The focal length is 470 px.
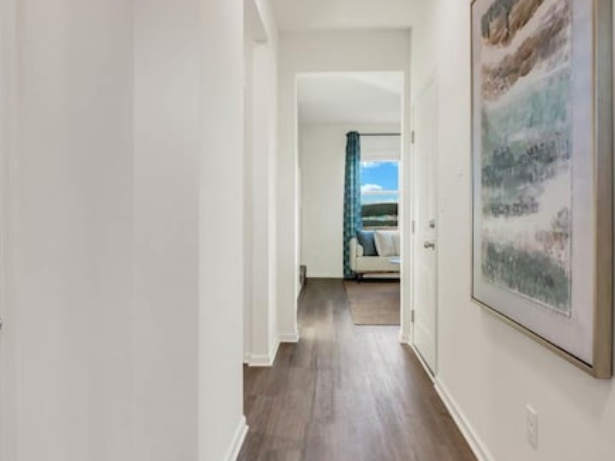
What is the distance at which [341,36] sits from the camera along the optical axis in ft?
12.8

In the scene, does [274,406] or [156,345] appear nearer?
[156,345]

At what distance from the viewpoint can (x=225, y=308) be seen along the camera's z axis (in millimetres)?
1944

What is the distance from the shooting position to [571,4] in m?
1.19

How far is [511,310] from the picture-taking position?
1.60 meters

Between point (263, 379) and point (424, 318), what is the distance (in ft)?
3.97

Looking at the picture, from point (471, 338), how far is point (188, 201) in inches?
57.1

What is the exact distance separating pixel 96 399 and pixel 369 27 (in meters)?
3.45

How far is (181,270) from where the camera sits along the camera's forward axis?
58.1 inches

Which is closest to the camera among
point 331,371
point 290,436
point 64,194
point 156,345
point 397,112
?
point 64,194

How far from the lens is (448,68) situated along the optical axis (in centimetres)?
258

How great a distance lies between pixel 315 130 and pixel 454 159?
5.83 metres

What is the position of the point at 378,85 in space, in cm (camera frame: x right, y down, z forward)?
(84, -172, 561)

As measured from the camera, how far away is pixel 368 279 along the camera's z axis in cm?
795

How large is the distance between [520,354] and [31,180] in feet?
5.03

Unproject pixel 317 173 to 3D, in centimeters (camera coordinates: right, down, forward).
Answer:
(18, -98, 811)

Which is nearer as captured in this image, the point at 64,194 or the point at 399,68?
the point at 64,194

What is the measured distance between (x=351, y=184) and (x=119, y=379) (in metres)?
6.84

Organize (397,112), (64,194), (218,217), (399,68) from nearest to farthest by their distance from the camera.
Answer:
1. (64,194)
2. (218,217)
3. (399,68)
4. (397,112)

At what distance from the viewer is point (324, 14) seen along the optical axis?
3574mm

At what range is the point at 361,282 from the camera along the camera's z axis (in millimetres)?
7730

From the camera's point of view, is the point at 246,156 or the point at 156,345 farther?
the point at 246,156

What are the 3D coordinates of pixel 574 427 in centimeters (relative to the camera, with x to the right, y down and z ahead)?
(71, 53, 123)
